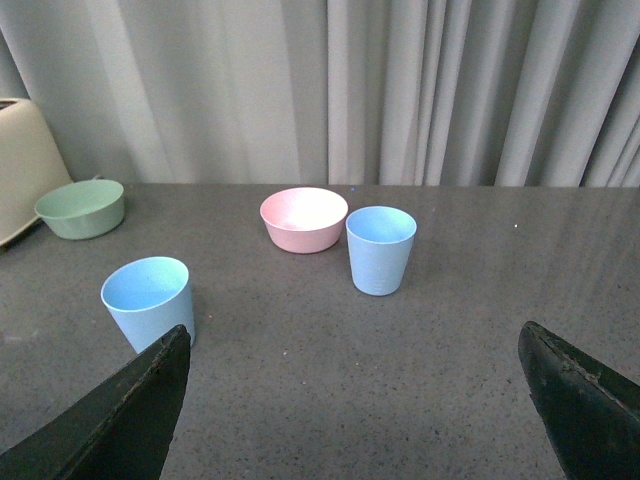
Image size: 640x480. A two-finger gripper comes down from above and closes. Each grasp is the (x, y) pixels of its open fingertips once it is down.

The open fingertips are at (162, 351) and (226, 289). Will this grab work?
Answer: No

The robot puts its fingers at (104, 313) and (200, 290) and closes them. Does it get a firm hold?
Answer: Yes

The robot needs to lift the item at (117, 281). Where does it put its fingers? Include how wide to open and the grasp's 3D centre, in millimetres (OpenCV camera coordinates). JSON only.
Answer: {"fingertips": [[103, 322], [200, 290]], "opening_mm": 90, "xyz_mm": [-158, 58, 378]}

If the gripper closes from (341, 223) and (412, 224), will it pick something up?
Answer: No

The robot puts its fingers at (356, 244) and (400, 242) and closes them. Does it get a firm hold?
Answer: No

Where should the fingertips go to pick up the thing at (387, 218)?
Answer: [[340, 241], [418, 247]]

